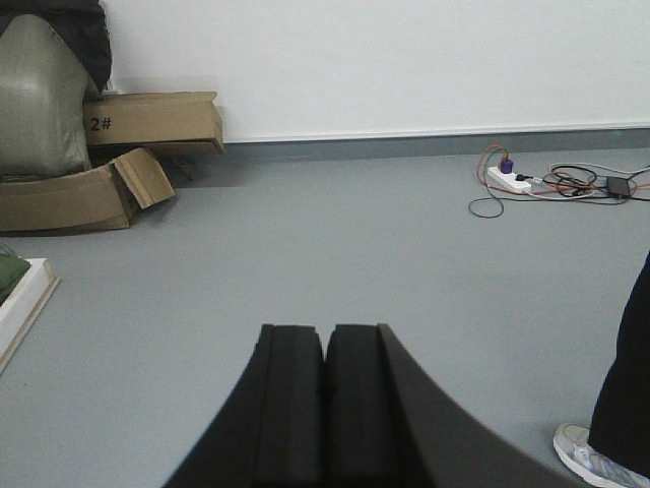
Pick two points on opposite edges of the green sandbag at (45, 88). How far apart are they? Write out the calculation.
True size ≈ 56.6 cm
Edges: (45, 21), (45, 176)
Size in pixels = 176 - 21 = 155 px
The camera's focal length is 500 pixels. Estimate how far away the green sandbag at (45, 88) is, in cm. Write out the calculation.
Depth = focal length * true size / size in pixels = 500 * 56.6 / 155 = 182.6 cm
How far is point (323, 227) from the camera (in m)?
1.91
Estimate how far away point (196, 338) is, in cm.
141.7
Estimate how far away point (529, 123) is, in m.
2.37
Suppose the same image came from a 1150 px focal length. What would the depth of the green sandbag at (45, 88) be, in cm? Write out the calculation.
Depth = focal length * true size / size in pixels = 1150 * 56.6 / 155 = 419.9 cm
